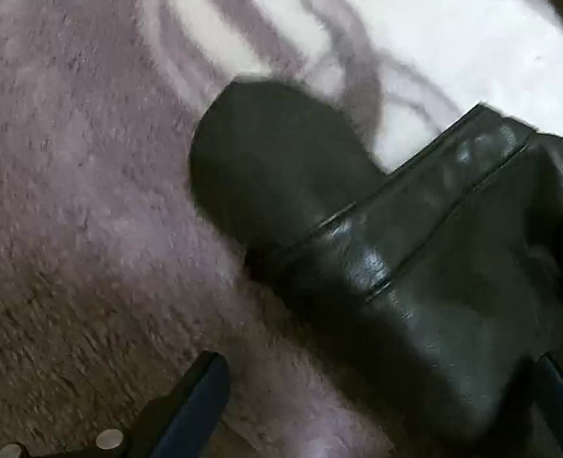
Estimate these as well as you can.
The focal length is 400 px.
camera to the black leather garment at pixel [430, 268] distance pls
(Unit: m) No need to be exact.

About 0.11 m.

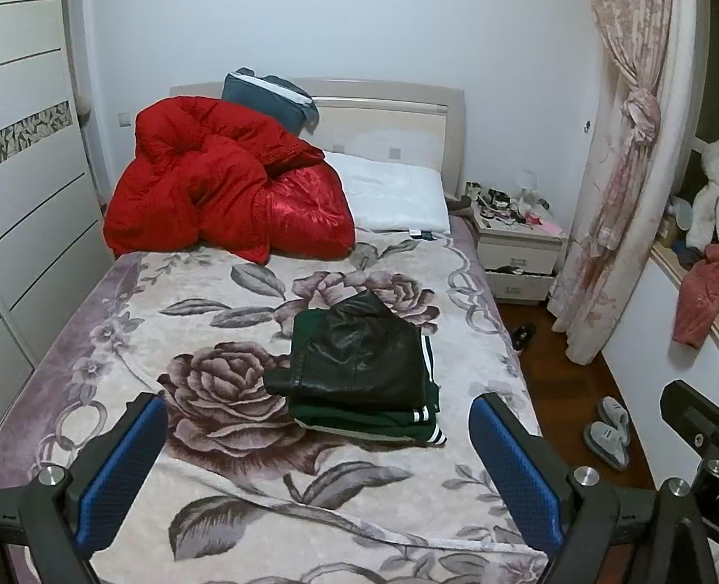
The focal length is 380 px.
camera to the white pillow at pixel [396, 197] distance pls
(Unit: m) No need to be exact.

About 1.57 m.

